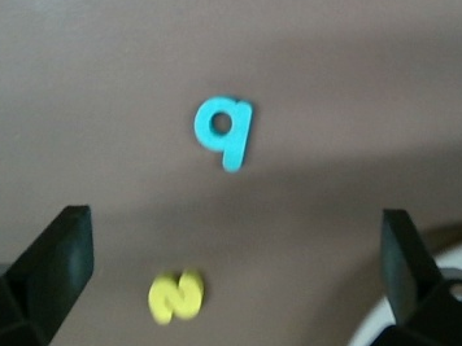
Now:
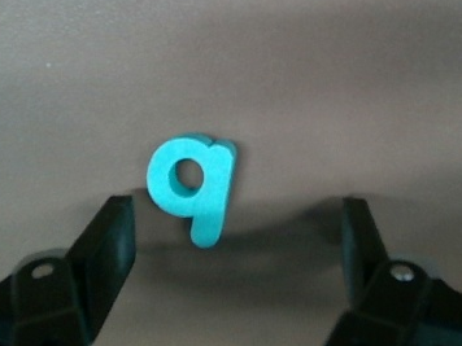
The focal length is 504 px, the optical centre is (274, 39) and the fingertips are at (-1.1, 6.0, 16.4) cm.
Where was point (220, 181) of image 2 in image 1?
[243, 128]
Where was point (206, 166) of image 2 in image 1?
[234, 117]
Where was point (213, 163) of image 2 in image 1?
[238, 115]
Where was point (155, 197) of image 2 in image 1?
[198, 137]
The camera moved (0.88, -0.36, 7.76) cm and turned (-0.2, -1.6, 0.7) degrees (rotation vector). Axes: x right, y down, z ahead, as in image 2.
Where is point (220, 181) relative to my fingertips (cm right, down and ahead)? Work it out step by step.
Same point in image 1: (243, 128)
Lens distortion: small
With the camera's turn undone = (243, 128) rotated by (0.2, 1.6, -0.7) degrees = (258, 126)
Shift in y = 126 - 181 = -55 px
Pixels from centre = 126 - 39 = 87 px
Depth = (focal length * move down - pixels from centre * move ahead) / shift = (504 * (-0.36) - 87 * 7.76) / (-55) = (-181.44 - 675.12) / (-55) = -856.56 / (-55) = 15.6 cm
Right of the camera = (x - centre x) * depth / focal length = (220 - 274) * 15.6 / 504 = -1.7 cm
Down from the camera = (y - centre y) * depth / focal length = (181 - 39) * 15.6 / 504 = 4.4 cm
From the fingertips = (right, down, depth) - fingertips = (-1.7, 4.4, 15.6) - (-1.1, 6.0, 16.4) = (-0.6, -1.6, -0.8) cm
Between the fingers? maybe
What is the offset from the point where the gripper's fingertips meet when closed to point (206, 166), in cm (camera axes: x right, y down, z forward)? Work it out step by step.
Same point in image 1: (234, 117)
Lens distortion: small
With the camera's turn undone = (234, 117) rotated by (0.2, 1.6, -0.7) degrees = (249, 115)
Shift in y = 115 - 166 = -51 px
Pixels from centre = 115 - 39 = 76 px
Depth = (focal length * move down - pixels from centre * move ahead) / shift = (504 * (-0.36) - 76 * 7.76) / (-51) = (-181.44 - 589.76) / (-51) = -771.2 / (-51) = 15.1 cm
Right of the camera = (x - centre x) * depth / focal length = (206 - 274) * 15.1 / 504 = -2.0 cm
Down from the camera = (y - centre y) * depth / focal length = (166 - 39) * 15.1 / 504 = 3.8 cm
From the fingertips = (right, down, depth) - fingertips = (-2.0, 3.8, 15.1) - (-1.1, 6.0, 16.4) = (-0.9, -2.2, -1.3) cm
Between the fingers? no
